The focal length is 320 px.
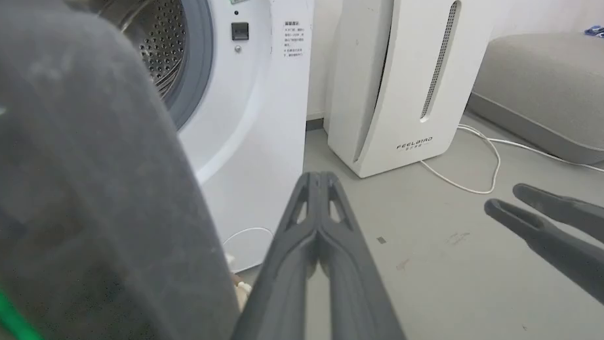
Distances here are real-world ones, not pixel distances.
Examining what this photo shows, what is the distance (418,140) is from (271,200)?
1.719 feet

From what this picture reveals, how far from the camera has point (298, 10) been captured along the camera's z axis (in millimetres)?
396

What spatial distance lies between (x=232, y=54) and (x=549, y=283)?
2.598ft

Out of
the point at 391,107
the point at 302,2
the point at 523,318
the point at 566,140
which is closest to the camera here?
the point at 302,2

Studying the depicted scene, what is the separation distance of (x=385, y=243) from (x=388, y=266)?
2.63 inches

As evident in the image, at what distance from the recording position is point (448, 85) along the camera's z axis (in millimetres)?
801

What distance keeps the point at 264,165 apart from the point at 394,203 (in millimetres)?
486

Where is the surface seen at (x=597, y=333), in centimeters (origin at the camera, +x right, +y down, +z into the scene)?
(57.7, 32.3, 56.7)

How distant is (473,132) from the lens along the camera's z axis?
1.179m

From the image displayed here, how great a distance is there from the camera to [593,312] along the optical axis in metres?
0.600

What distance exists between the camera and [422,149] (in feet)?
3.043

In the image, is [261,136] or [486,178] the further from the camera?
[486,178]

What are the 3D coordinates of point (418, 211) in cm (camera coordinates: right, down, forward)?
(31.1, 11.4, 84.6)

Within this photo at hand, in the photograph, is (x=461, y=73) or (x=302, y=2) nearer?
(x=302, y=2)

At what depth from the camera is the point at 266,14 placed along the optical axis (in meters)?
0.398

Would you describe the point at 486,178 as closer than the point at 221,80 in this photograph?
No

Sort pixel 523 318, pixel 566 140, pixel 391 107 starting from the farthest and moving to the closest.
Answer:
pixel 566 140
pixel 391 107
pixel 523 318

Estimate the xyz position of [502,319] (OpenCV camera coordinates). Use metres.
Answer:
(0.394, 0.297, 0.600)

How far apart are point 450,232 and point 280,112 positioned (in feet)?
1.860

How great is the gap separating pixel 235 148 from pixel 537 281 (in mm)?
705

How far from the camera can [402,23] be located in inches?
26.32

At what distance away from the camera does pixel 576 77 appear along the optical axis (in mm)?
884

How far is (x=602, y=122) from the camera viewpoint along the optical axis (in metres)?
0.856
